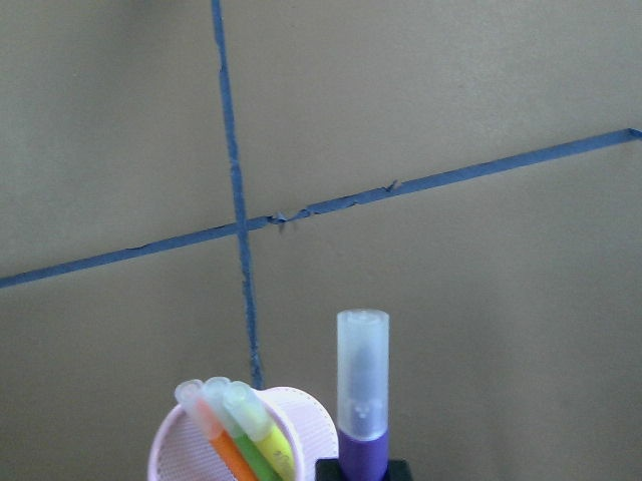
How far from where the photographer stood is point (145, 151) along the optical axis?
446 millimetres

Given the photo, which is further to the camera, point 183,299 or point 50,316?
point 50,316

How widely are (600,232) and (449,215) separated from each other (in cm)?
10.2

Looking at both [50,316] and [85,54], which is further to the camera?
[85,54]

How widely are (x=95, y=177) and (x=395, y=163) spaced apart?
0.958 ft

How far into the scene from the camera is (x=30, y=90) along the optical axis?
51.2 cm

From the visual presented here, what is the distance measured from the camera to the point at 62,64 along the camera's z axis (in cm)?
50.9

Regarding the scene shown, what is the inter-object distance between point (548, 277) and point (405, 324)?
0.10m

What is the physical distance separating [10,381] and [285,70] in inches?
14.85

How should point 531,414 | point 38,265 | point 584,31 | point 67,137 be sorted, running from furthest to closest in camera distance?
point 67,137, point 38,265, point 584,31, point 531,414

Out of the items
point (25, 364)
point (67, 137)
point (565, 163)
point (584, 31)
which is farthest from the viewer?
point (67, 137)

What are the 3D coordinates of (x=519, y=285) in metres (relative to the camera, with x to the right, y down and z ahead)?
(0.139, 0.033, 0.328)

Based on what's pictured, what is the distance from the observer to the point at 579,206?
332 mm

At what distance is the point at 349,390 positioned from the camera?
0.456 feet

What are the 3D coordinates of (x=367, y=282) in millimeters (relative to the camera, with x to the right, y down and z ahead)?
(35, 33, 356)

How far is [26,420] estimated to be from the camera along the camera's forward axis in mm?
401

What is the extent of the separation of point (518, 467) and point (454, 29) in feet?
1.12

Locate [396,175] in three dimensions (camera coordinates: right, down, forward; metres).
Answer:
(0.060, -0.051, 0.374)

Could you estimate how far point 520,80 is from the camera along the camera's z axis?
0.37 m

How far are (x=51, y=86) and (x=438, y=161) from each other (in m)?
0.42

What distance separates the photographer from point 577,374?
0.997ft

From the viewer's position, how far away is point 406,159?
14.77 inches
